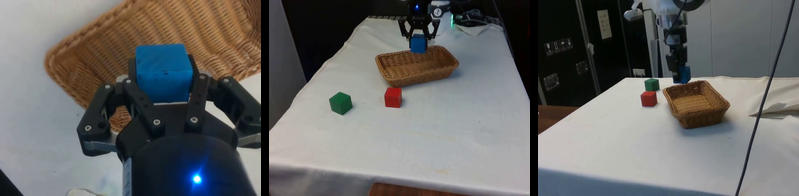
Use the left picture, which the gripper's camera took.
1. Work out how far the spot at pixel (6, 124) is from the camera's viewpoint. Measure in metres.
The spot at pixel (6, 124) sits about 0.496 m away.
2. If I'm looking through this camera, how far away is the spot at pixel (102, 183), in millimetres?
About 650 mm.
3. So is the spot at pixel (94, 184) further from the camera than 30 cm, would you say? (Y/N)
Y
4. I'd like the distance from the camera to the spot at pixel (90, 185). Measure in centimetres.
About 65.6 cm from the camera.
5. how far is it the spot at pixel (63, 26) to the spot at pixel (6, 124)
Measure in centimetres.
Around 25.1 cm, point to point.
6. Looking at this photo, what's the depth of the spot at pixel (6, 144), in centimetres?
Roughly 53.8 cm from the viewpoint.
